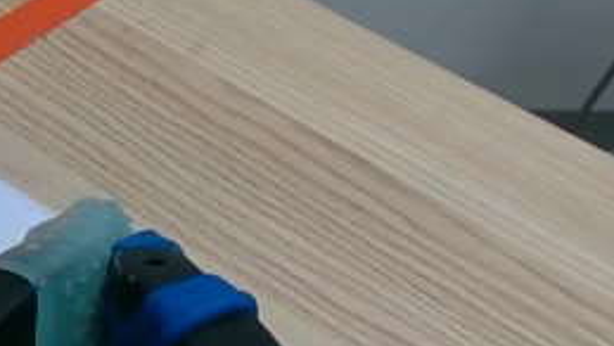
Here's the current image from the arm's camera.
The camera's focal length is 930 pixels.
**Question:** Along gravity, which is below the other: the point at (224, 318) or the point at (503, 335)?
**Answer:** The point at (503, 335).

